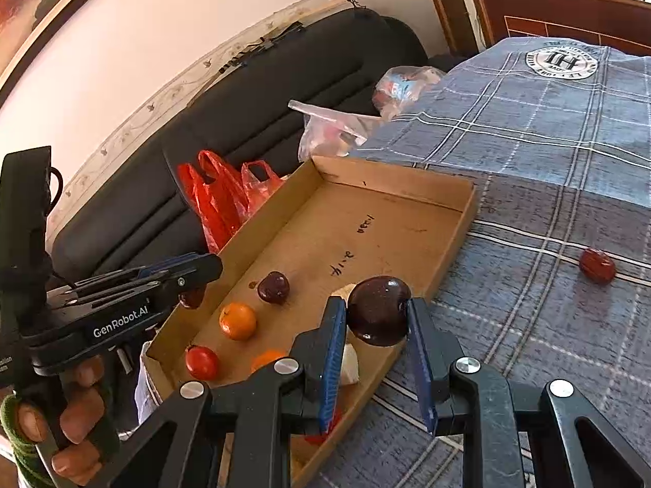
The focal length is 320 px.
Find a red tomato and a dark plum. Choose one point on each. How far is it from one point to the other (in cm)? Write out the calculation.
Red tomato: at (201, 362), depth ≈ 22.5 cm
Dark plum: at (379, 310), depth ≈ 11.6 cm
Gap across the image ≈ 17.4 cm
Depth gap = 22.5 - 11.6 = 10.9 cm
Distance = √(gap across the image² + depth gap²) = √(17.4² + 10.9²) = 20.5 cm
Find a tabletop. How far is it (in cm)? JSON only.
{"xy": [621, 358], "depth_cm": 14.3}
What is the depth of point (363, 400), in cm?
17.5
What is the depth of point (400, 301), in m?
0.119
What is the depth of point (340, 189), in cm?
36.1
